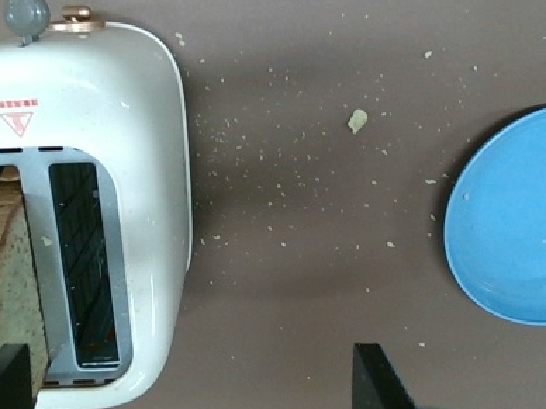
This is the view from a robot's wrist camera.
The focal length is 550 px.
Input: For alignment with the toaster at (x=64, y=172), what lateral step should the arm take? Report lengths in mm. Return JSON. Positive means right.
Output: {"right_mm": -81}
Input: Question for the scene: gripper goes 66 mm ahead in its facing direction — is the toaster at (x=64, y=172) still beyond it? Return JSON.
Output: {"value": true}
